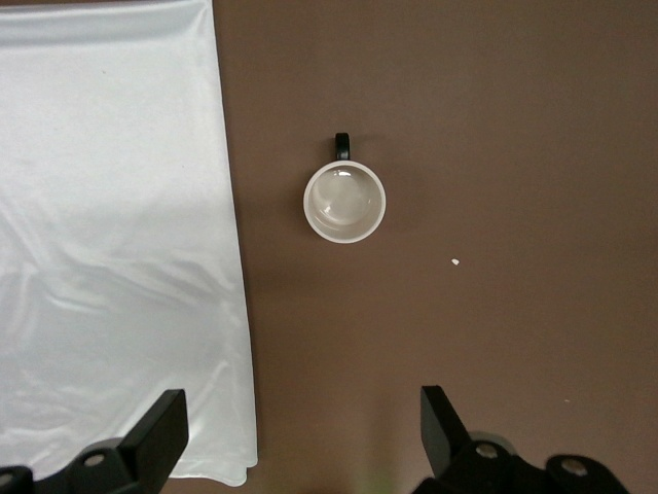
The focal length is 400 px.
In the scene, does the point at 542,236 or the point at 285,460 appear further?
the point at 285,460

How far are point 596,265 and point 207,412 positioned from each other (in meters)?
0.624

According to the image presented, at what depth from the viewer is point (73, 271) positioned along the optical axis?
22.55 inches

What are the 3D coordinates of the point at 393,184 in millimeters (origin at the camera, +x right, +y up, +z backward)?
(84, 87, -542)

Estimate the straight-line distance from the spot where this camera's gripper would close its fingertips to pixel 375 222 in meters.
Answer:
0.337

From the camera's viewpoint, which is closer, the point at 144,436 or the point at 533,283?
the point at 144,436

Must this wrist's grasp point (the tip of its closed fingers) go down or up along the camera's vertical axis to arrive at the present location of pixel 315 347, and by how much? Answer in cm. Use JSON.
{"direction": "down", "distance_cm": 8.9}

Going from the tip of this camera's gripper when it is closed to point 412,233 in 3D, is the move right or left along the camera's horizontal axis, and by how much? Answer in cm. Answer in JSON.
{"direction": "right", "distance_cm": 12.4}

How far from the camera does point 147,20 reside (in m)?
0.493

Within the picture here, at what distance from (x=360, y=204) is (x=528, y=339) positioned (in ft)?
1.073

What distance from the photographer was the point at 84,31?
497 millimetres

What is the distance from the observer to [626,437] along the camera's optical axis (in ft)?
2.076

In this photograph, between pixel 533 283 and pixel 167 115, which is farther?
pixel 533 283

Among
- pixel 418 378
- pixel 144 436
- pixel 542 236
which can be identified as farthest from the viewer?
pixel 418 378

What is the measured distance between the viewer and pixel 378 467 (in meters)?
0.651

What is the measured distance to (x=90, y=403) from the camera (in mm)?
625

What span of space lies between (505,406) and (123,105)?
706mm

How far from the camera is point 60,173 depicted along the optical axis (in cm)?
54.0

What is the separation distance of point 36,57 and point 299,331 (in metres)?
0.503

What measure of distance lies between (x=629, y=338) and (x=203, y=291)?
638mm

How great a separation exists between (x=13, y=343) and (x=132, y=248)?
249 mm

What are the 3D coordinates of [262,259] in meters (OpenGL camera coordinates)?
(-0.098, -0.016, -0.569)

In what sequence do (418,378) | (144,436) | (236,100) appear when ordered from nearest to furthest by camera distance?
(144,436) < (236,100) < (418,378)

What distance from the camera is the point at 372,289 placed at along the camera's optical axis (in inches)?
22.75

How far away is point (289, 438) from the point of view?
0.639 metres

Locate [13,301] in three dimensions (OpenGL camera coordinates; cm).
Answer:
(-47.1, -7.8, -58.4)

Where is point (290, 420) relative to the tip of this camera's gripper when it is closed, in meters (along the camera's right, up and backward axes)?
(-0.055, -0.213, -0.467)
